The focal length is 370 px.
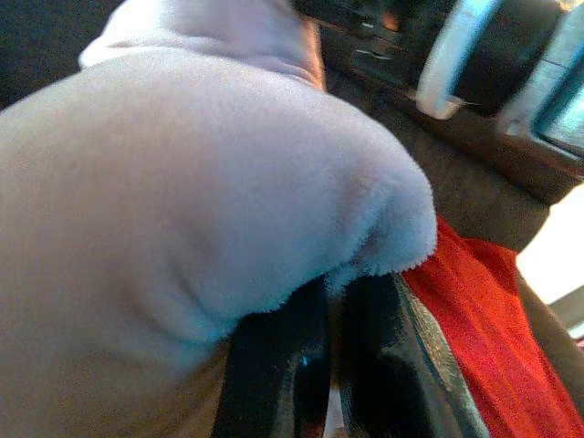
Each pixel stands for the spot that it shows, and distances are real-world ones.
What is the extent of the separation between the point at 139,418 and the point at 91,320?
27 millimetres

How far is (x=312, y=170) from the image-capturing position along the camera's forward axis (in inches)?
2.38

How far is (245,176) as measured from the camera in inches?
2.28

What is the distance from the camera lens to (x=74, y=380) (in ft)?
0.219

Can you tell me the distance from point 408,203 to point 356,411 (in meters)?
0.039

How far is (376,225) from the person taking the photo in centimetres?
6.4

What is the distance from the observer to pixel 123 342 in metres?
0.065

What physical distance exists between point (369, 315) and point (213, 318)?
0.089ft

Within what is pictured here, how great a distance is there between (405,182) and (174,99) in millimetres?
42

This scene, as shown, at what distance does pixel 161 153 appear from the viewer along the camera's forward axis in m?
0.058

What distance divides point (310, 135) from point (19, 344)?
61 mm

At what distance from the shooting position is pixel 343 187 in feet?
0.201

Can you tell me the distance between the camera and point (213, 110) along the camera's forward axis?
62mm

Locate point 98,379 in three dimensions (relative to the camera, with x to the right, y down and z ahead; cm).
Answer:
(-3.7, 3.1, 6.8)

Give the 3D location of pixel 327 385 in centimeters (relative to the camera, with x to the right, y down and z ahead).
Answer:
(0.5, 3.0, 6.5)

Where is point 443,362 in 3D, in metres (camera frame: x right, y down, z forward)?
(0.024, 0.024, 0.060)

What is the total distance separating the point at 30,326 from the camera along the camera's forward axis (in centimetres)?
6.2

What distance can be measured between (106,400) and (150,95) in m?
0.058
